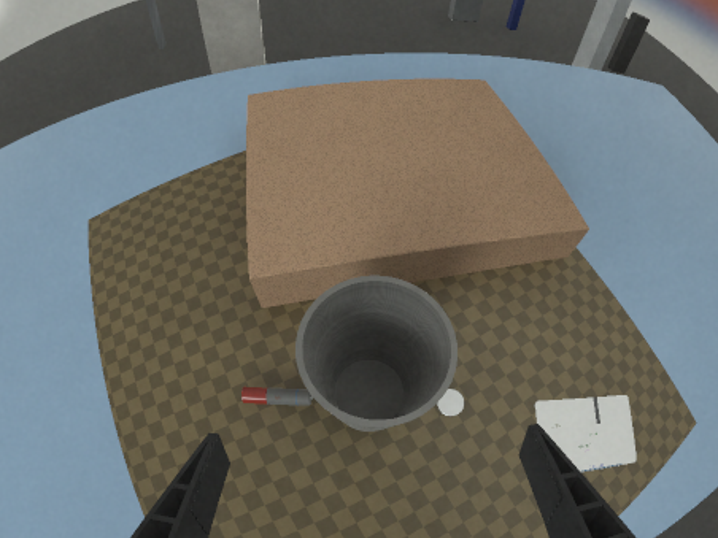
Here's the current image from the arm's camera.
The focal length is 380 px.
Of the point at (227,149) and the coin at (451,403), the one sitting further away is the point at (227,149).
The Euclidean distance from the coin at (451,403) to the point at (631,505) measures 16.3 cm.
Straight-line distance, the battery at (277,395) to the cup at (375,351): 6.8 cm.
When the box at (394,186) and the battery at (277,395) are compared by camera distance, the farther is the box.
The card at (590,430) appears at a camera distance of 21.8 cm.
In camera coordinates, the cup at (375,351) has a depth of 23.4 cm.
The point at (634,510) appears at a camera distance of 18.3 cm.
